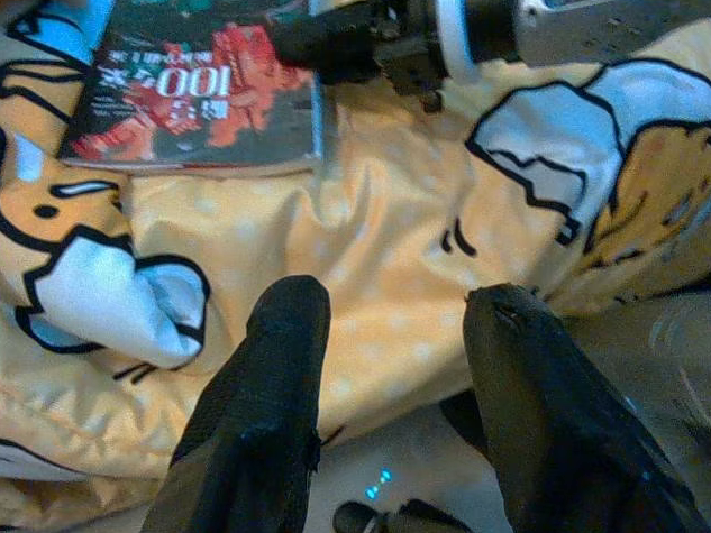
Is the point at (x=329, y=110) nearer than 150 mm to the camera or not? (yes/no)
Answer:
No
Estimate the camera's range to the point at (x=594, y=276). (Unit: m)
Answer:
Roughly 0.344 m
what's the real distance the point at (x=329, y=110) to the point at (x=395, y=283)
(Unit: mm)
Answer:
Roughly 112 mm
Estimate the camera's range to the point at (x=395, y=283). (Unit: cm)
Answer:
Roughly 26.4 cm
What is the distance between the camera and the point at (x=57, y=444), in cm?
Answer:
Roughly 20.6 cm
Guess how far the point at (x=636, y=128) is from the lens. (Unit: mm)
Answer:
Roughly 290 mm
